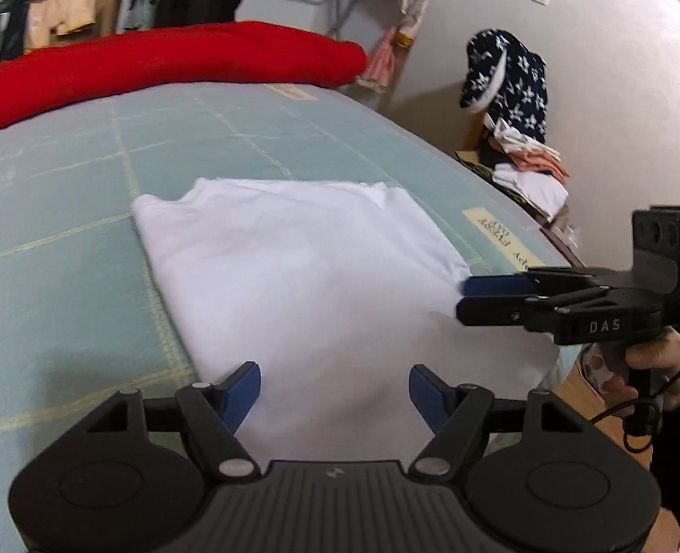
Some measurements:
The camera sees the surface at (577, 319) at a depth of 15.4 cm.
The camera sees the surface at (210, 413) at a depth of 7.8 cm.
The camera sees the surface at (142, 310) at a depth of 17.9 cm.
